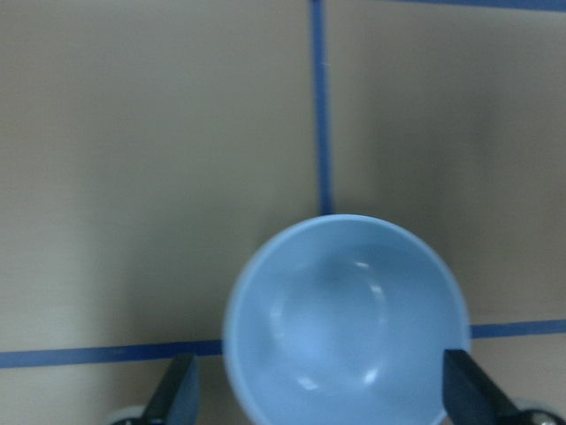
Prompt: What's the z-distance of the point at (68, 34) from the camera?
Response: ~266 millimetres.

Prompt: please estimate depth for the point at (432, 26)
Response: ~297 millimetres.

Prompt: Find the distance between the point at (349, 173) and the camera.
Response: ~288 millimetres.

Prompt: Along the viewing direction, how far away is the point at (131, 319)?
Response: ~269 millimetres.

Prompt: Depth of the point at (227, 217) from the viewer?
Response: ~277 millimetres.

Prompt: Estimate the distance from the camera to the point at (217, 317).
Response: ~276 millimetres.

